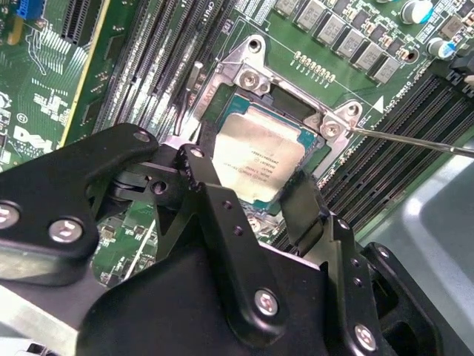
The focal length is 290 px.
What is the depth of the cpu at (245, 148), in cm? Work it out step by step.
True size ~ 4.3 cm
Edges: (217, 134), (293, 173)
Size in pixels = sqrt((293 - 217)**2 + (173 - 134)**2) = 85 px
Distance from the camera = focal length * true size / size in pixels = 290 * 4.3 / 85 = 14.7 cm
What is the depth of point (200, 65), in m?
0.132
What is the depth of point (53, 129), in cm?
14.9
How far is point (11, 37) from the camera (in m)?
0.117
